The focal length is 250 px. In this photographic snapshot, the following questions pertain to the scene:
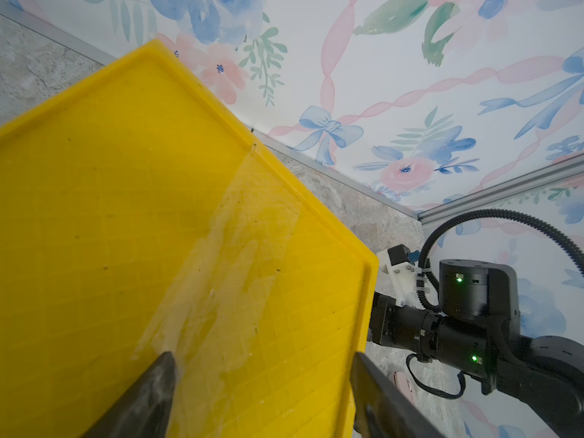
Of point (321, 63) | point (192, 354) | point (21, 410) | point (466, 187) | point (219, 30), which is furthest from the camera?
point (466, 187)

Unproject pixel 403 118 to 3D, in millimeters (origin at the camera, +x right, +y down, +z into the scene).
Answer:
(215, -186, 514)

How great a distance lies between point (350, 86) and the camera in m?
0.44

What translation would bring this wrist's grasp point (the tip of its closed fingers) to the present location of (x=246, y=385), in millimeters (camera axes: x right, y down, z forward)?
(-11, 22, 19)

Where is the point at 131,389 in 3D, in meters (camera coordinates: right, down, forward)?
(-0.048, 0.048, 0.067)

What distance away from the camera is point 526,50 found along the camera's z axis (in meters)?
0.42

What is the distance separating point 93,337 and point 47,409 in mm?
21

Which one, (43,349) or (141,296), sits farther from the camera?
(141,296)

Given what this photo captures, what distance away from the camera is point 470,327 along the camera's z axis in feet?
0.98

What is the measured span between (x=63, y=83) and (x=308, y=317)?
15.56 inches

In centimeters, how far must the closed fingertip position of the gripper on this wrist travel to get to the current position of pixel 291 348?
4.4

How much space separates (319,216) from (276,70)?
326 mm

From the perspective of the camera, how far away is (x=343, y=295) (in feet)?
0.56

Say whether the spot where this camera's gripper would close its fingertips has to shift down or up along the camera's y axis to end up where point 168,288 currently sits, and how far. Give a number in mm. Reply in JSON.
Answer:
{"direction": "up", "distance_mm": 22}

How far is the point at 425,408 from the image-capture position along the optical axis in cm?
54.9

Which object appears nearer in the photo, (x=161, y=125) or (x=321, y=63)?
(x=161, y=125)

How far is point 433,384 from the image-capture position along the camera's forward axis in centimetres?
59.2

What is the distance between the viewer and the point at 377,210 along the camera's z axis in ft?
2.29

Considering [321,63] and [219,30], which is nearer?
[219,30]

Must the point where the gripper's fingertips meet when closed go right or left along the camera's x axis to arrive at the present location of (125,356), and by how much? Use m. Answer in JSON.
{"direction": "left", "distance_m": 0.053}

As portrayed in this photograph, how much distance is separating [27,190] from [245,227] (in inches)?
3.70

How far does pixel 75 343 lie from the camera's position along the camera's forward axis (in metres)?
0.08

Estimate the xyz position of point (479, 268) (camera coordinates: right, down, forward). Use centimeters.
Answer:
(20.2, 5.1, 29.1)

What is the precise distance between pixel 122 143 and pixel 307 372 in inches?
5.81

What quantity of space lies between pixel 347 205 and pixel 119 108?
544 mm

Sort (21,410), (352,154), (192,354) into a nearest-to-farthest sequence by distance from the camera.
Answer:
(21,410) < (192,354) < (352,154)

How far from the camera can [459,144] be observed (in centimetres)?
58.6
